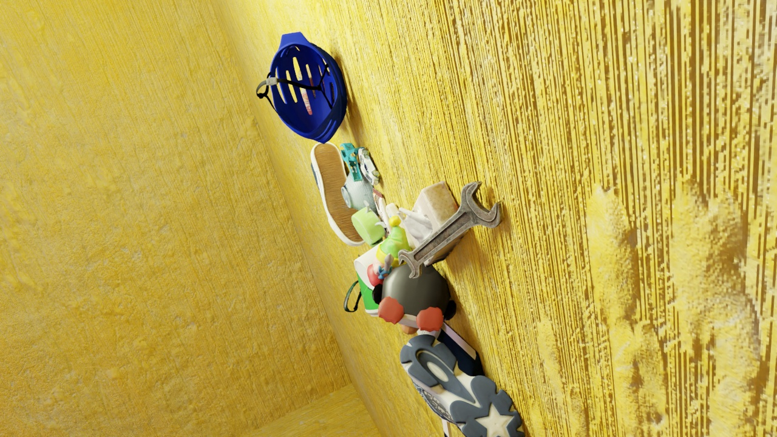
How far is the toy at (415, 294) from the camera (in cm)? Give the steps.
Edges: (374, 300), (454, 300)
True span across the line of sight: about 15.6 cm
Span in the image = 454 - 374 = 80 px
Focal length: about 560 px
Distance from the camera = focal length * true span / span in the image = 560 * 15.6 / 80 = 109.2 cm
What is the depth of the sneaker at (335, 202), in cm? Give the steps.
Edges: (322, 143), (349, 245)
True span across the line of sight: about 27.5 cm
Span in the image = sqrt((349 - 322)^2 + (245 - 143)^2) = 106 px
Distance from the camera = focal length * true span / span in the image = 560 * 27.5 / 106 = 145.3 cm
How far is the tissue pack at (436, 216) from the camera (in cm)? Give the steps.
Edges: (431, 185), (435, 262)
True span across the line of sight: about 12.8 cm
Span in the image = sqrt((435 - 431)^2 + (262 - 185)^2) = 77 px
Distance from the camera = focal length * true span / span in the image = 560 * 12.8 / 77 = 93.1 cm
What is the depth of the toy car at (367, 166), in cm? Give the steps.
Edges: (359, 147), (377, 184)
True span across the line of sight: about 8.9 cm
Span in the image = sqrt((377 - 359)^2 + (184 - 147)^2) = 41 px
Distance from the camera = focal length * true span / span in the image = 560 * 8.9 / 41 = 121.6 cm
